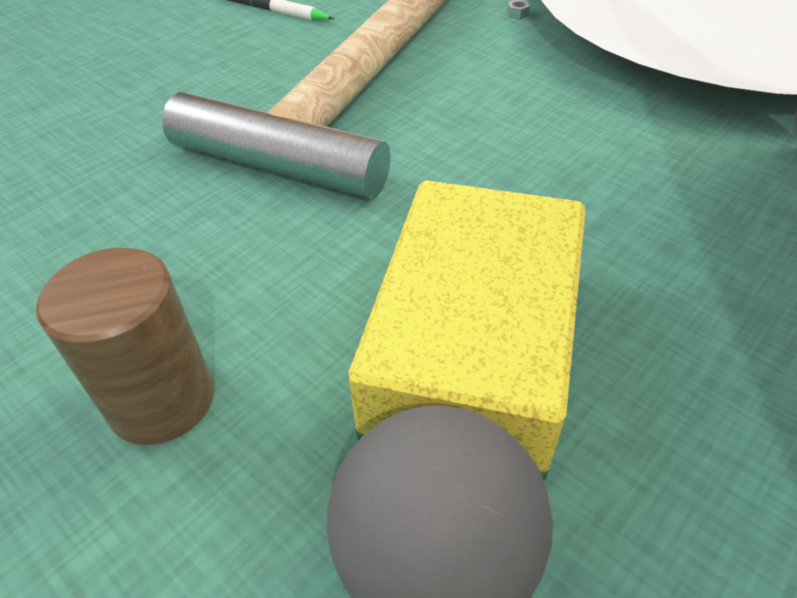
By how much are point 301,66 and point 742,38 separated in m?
0.264

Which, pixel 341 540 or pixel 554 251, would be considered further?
pixel 554 251

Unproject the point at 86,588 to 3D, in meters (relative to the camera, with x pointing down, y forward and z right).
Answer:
(0.082, 0.182, -0.088)

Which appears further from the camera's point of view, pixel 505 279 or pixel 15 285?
pixel 15 285

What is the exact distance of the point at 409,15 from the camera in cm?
37.8

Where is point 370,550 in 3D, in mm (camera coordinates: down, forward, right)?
(55, 140, -6)

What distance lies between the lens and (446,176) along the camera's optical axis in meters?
0.306

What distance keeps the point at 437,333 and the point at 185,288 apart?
0.121 meters

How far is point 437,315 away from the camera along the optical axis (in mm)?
196

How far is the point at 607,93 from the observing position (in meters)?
0.353

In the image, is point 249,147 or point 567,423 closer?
point 567,423

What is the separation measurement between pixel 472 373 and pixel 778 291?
14.8 centimetres

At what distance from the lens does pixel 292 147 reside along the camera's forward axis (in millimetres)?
287

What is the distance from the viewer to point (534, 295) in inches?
7.91

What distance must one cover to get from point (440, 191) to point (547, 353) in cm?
8.1

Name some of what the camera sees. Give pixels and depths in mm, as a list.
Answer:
- hammer (310, 102): 310 mm
- sponge (476, 314): 196 mm

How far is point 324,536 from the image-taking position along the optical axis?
0.623 feet

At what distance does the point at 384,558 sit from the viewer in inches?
5.45
